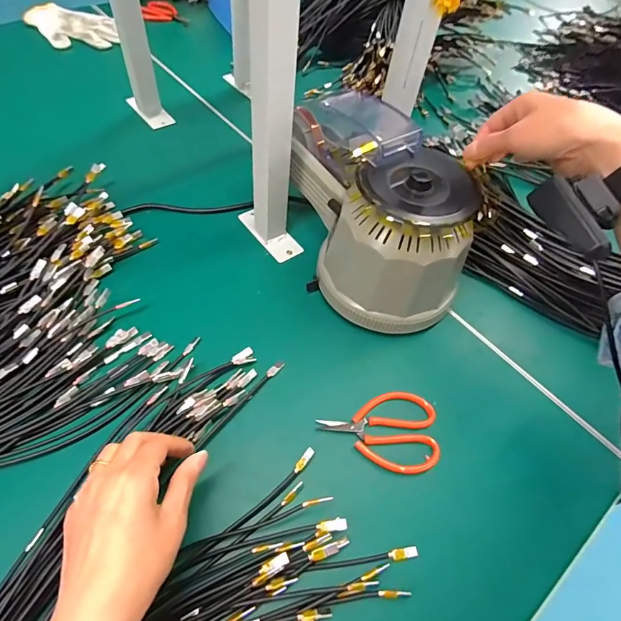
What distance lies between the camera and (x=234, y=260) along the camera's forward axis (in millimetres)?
509

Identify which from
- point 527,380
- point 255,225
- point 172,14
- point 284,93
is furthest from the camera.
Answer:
point 172,14

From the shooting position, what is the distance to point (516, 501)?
0.377 m

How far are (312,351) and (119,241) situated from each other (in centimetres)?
26.1

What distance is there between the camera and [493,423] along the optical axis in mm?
405

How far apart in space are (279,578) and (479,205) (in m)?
0.358

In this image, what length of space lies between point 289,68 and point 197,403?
1.026ft

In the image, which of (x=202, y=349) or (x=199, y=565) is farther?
(x=202, y=349)

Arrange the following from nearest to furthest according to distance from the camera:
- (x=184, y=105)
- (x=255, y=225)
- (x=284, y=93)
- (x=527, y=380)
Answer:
(x=284, y=93) → (x=527, y=380) → (x=255, y=225) → (x=184, y=105)

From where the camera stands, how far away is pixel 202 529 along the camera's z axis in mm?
324

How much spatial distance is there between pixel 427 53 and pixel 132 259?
1.348 feet

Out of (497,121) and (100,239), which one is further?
(100,239)

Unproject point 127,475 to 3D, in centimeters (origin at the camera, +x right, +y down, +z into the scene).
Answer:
(-11.6, 10.4, 24.4)

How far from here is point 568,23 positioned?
1052mm

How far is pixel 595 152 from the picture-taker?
0.314 meters

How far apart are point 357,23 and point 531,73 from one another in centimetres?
39.4

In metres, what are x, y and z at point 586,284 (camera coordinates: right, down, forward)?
(0.311, -0.027, 0.461)

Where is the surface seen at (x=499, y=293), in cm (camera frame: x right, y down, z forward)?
(23.3, -2.0, 50.3)

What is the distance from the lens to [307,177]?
0.473 metres

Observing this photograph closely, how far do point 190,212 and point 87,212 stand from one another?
12.2cm

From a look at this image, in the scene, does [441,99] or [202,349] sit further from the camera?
[441,99]

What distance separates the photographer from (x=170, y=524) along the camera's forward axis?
248 mm

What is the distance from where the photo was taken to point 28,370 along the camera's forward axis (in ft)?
1.249
